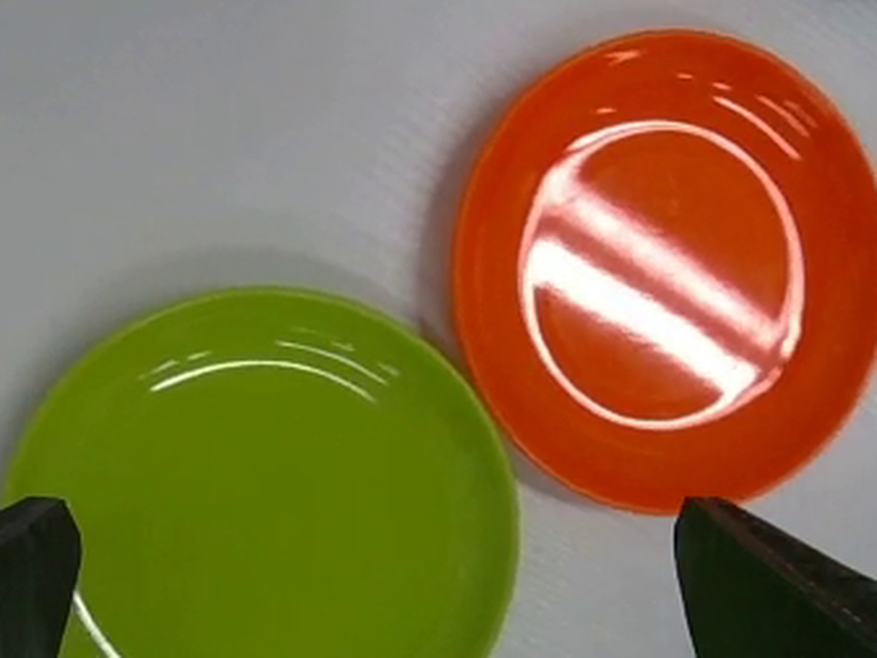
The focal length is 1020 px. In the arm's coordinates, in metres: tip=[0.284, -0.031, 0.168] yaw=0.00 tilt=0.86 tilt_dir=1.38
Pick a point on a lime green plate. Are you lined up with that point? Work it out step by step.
Lime green plate: pixel (284, 477)
Where the gripper would land, going straight down: (277, 437)
Gap right in the image ≈ 0.002 m
Gap up in the image ≈ -0.012 m
Image right, in the arm's axes = (cos(yaw), sin(yaw)) = (cos(0.00), sin(0.00)) = (1.000, 0.000)
Image up, in the arm's axes = (-sin(yaw), cos(yaw)) = (0.000, 1.000)
Move = gap right × image right + gap up × image up = 0.002 × (1.000, 0.000) + (-0.012) × (0.000, 1.000) = (0.002, -0.012) m
New position = tip + move = (0.284, -0.031) + (0.002, -0.012) = (0.286, -0.043) m
Length of the move = √(0.002² + (-0.012)²) = 0.012 m
Lined up (within 0.02 m)? 0.012 < 0.02, so yes
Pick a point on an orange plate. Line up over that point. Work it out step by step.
Orange plate: pixel (672, 237)
Where the gripper would land, going straight down: (277, 437)
Gap right in the image ≈ 0.128 m
Gap up in the image ≈ 0.062 m
Image right, in the arm's axes = (cos(yaw), sin(yaw)) = (cos(0.00), sin(0.00)) = (1.000, 0.000)
Image up, in the arm's axes = (-sin(yaw), cos(yaw)) = (0.000, 1.000)
Move = gap right × image right + gap up × image up = 0.128 × (1.000, 0.000) + 0.062 × (0.000, 1.000) = (0.128, 0.062) m
New position = tip + move = (0.284, -0.031) + (0.128, 0.062) = (0.412, 0.031) m
Length of the move = √(0.128² + 0.062²) = 0.142 m
Lined up before the move (within 0.02 m)? 0.142 ≥ 0.02, so no
